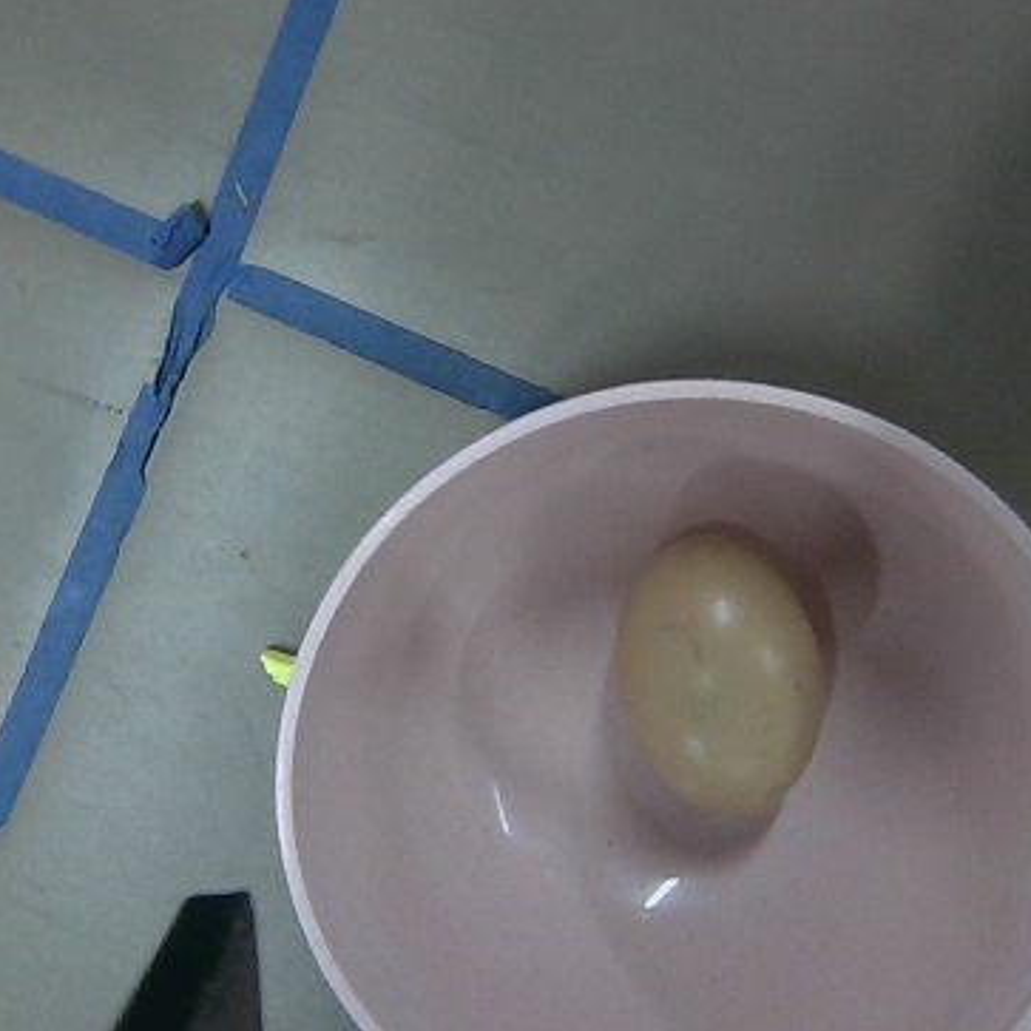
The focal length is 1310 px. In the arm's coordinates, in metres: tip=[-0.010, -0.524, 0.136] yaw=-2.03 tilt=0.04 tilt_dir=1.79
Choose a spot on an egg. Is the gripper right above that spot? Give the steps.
Egg: at (719, 660)
Spot straight below the gripper: (623, 664)
Offset right in the picture ≈ 0.020 m
Offset up in the picture ≈ 0.003 m
Picture right, in the arm's axes = (cos(yaw), sin(yaw)) = (cos(-2.03), sin(-2.03)) = (-0.443, -0.896)
Picture up, in the arm's axes = (-sin(yaw), cos(yaw)) = (0.896, -0.443)
Move = offset right * picture right + offset up * picture up = 0.020 * (-0.443, -0.896) + 0.003 * (0.896, -0.443) = (-0.006, -0.019) m
Target = tip + move = (-0.010, -0.524) + (-0.006, -0.019) = (-0.016, -0.543) m
Distance to move = sqrt((-0.006)^2 + (-0.019)^2) = 0.01992 m
Lined up (within 0.02 m)? 0.01992 < 0.02, so yes
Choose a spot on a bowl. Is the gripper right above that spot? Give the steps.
Bowl: at (560, 955)
Spot straight below the gripper: (623, 664)
Offset right in the picture ≈ -0.013 m
Offset up in the picture ≈ -0.066 m
Picture right, in the arm's axes = (cos(yaw), sin(yaw)) = (cos(-2.03), sin(-2.03)) = (-0.443, -0.896)
Picture up, in the arm's axes = (-sin(yaw), cos(yaw)) = (0.896, -0.443)
Move = offset right * picture right + offset up * picture up = -0.013 * (-0.443, -0.896) + (-0.066) * (0.896, -0.443) = (-0.053, 0.041) m
Target = tip + move = (-0.010, -0.524) + (-0.053, 0.041) = (-0.063, -0.483) m
Distance to move = sqrt((-0.053)^2 + 0.041^2) = 0.067 m
Lined up (within 0.02 m)? 0.067 >= 0.02, so no
